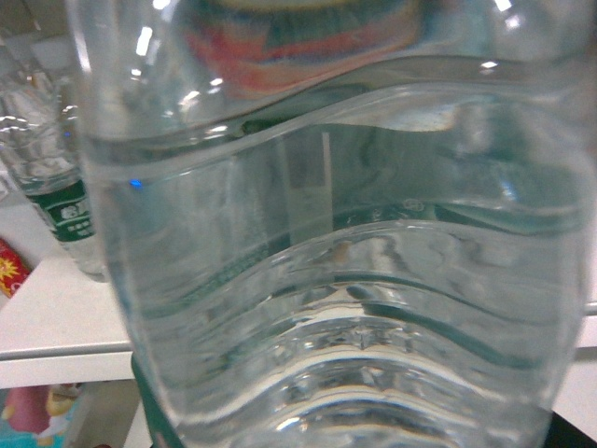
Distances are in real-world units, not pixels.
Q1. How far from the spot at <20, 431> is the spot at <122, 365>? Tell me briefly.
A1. Roughly 0.31 meters in a straight line.

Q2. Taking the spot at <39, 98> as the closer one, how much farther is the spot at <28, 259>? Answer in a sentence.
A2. The spot at <28, 259> is 0.43 meters farther back.

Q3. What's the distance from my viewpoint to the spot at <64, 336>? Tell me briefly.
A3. Maybe 0.34 meters.

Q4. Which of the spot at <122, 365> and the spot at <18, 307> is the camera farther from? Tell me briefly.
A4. The spot at <18, 307>, I'd say.

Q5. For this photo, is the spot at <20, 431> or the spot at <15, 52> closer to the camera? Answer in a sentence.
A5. It looks like the spot at <15, 52> is nearer.

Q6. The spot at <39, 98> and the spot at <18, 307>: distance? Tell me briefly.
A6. Just about 0.23 meters.

